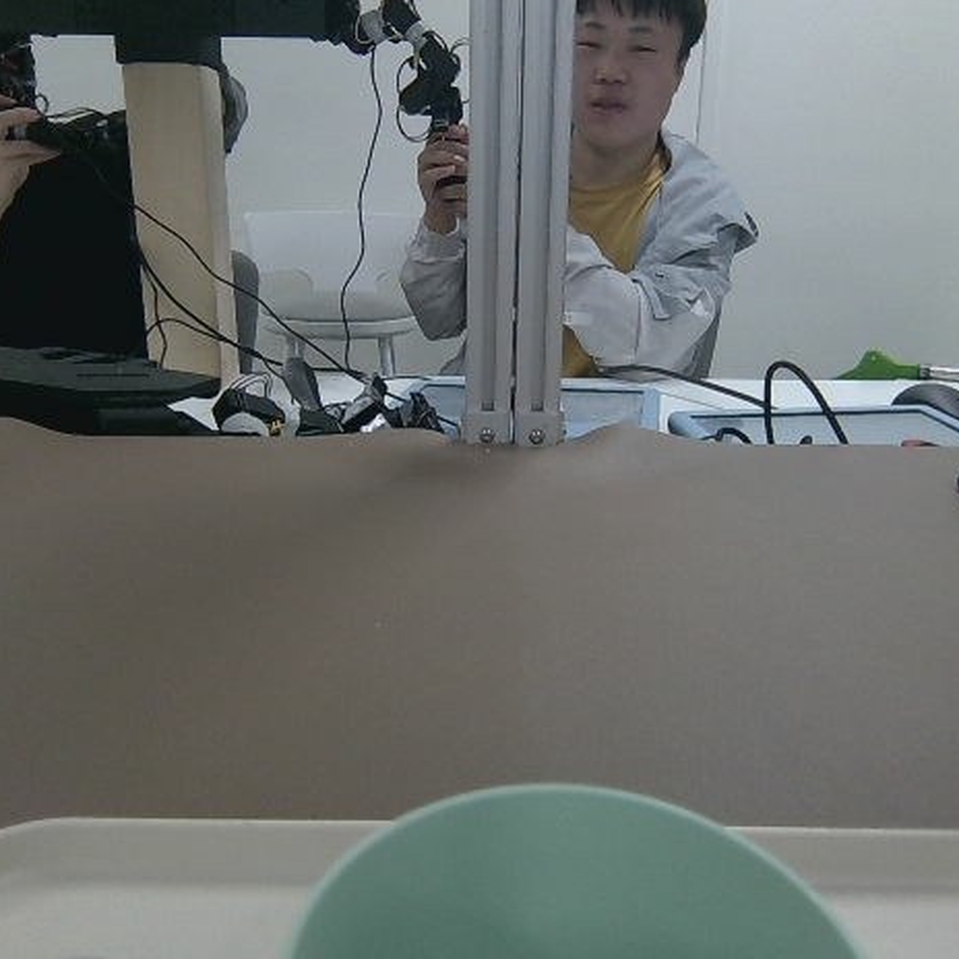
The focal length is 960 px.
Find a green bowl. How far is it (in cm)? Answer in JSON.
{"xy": [538, 885], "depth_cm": 20.5}
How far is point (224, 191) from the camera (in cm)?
126.7
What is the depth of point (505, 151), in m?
0.600
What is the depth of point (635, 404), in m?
1.099
